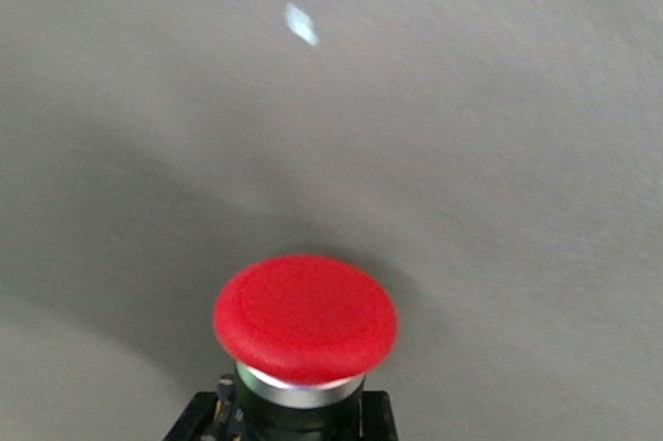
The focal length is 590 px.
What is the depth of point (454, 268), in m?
0.155
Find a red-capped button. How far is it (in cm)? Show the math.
Pixel: (301, 319)
Opposite edges: (214, 319), (395, 319)
Size in pixels = 395 - 214 = 181 px
Real size ≈ 3.8 cm
Distance from the camera = focal length * real size / size in pixels = 590 * 3.8 / 181 = 12.4 cm
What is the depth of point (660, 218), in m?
0.141
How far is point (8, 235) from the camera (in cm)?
17.2
